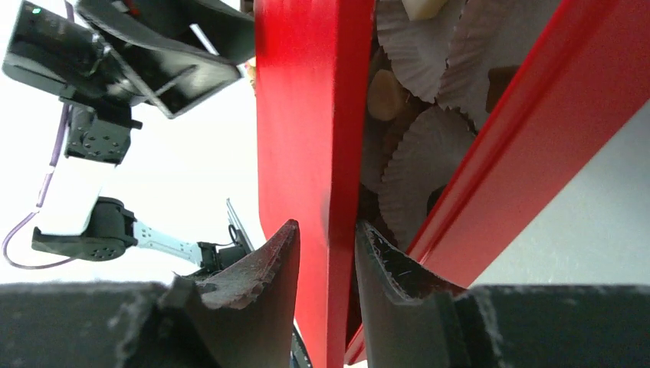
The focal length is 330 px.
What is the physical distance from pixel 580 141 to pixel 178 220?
1.106 meters

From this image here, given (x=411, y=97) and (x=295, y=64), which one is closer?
(x=295, y=64)

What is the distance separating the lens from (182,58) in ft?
0.804

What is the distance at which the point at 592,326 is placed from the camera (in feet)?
0.103

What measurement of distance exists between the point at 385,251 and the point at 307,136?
6.9 centimetres

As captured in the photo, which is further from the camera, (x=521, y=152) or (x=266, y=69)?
(x=266, y=69)

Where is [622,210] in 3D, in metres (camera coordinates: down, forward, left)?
(0.009, 0.114, -0.103)

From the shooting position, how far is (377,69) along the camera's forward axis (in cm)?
20.7

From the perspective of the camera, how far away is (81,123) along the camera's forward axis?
0.353 m

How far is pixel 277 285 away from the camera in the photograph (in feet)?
0.255

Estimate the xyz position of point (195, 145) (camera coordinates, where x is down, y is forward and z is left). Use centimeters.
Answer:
(-12.0, 100.4, 40.6)

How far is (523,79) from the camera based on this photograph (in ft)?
0.266

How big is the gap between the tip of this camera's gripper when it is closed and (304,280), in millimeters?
50

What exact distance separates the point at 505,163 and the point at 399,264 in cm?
4.6

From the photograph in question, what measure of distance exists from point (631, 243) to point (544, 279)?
38mm

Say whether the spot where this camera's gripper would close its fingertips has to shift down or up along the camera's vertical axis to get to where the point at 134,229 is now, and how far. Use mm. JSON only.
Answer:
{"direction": "down", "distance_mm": 63}

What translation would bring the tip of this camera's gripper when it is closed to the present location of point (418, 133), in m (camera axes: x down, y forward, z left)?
(-0.047, 0.037, -0.052)

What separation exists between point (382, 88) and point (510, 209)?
10.9 cm

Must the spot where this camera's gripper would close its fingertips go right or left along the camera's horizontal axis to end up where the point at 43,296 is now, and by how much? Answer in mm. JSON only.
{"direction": "left", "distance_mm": 29}

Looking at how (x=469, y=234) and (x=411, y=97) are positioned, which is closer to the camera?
(x=469, y=234)

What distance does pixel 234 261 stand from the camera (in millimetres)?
802

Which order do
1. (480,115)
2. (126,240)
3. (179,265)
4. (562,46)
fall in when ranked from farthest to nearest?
1. (179,265)
2. (126,240)
3. (480,115)
4. (562,46)

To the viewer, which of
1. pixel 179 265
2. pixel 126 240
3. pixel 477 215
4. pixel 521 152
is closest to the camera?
pixel 521 152

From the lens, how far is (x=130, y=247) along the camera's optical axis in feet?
1.854

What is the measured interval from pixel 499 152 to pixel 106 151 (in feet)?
1.393

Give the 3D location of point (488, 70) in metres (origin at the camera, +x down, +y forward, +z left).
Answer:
(-0.052, 0.149, -0.073)

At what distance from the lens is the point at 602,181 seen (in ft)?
0.388
